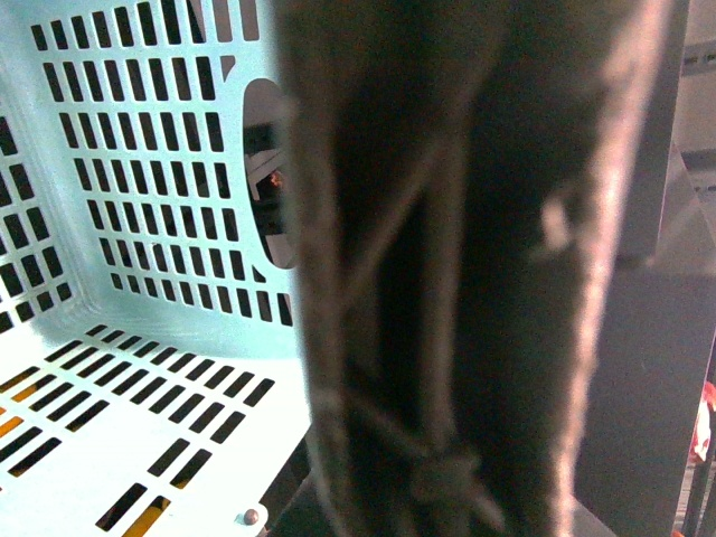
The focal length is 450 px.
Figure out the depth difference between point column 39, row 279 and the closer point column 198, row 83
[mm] By about 62 millimetres.
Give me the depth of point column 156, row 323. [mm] 316 millimetres, roughly.
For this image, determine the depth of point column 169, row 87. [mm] It's roughly 243 millimetres from the lens.
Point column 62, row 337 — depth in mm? Maybe 309 millimetres.
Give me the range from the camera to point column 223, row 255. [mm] 277 millimetres, roughly.
